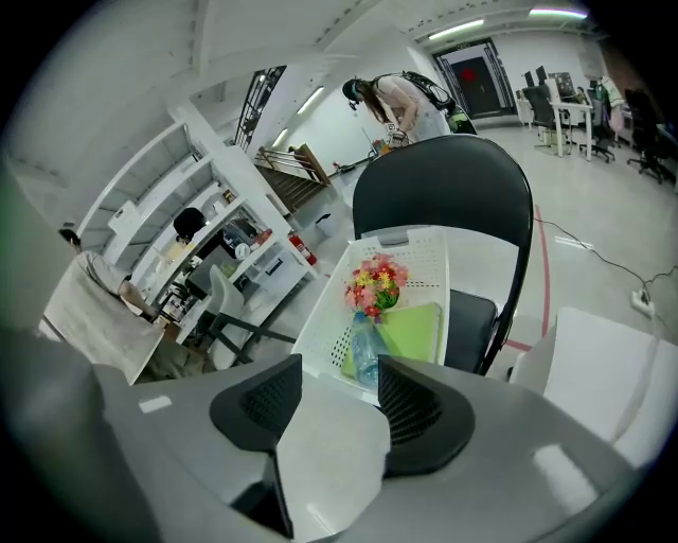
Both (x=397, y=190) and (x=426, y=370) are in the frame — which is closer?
(x=426, y=370)

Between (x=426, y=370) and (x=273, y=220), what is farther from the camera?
(x=273, y=220)

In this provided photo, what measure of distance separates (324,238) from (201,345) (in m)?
2.089

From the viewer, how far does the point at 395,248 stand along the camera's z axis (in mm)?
401

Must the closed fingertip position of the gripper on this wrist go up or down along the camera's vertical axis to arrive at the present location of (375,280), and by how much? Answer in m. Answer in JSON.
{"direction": "up", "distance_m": 0.045}

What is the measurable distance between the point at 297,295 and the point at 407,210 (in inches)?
56.63

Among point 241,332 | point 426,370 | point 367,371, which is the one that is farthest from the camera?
point 241,332

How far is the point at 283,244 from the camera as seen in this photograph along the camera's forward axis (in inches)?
53.87

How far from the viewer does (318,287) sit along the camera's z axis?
1502 mm

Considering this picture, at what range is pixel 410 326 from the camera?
0.916ft

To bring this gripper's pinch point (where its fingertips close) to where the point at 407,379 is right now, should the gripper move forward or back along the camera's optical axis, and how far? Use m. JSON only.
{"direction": "back", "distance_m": 0.038}

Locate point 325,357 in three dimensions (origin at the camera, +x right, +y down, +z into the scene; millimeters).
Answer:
(-31, 184, 341)

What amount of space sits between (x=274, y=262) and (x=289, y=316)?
0.519 m

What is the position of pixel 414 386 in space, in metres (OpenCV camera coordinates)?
(0.037, 0.054, 0.066)

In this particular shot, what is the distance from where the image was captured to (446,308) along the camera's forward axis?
196 mm

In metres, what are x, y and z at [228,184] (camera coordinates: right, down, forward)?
(-1.045, -0.877, 1.210)

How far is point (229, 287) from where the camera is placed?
82.1 cm

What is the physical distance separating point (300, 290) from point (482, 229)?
1.581 metres

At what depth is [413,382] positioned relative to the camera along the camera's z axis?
66 millimetres

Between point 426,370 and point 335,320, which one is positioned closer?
point 426,370

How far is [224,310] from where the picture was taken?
0.718 metres

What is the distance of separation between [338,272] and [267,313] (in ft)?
4.030

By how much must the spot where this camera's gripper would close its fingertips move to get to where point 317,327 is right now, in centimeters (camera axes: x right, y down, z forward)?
(-4.1, 5.6, 23.1)

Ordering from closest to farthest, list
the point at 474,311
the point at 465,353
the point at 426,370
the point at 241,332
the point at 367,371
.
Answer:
the point at 426,370 < the point at 367,371 < the point at 465,353 < the point at 474,311 < the point at 241,332

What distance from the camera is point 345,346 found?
394mm

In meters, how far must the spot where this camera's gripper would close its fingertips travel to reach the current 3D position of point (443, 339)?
0.154

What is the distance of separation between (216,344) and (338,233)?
1.768 m
